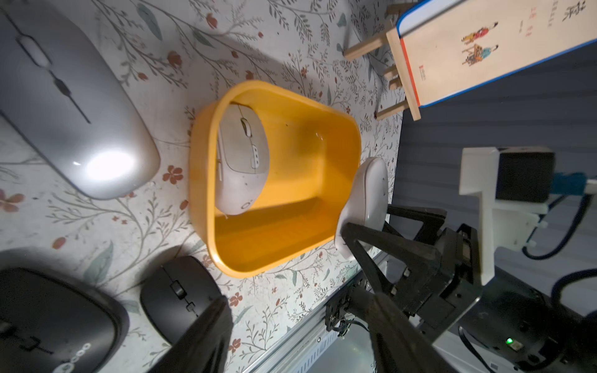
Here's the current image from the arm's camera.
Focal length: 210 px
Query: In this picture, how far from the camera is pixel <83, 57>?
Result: Around 12.5 cm.
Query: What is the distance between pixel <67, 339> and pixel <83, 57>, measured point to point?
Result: Around 16.5 cm.
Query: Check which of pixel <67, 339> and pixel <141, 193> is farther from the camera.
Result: Pixel <141, 193>.
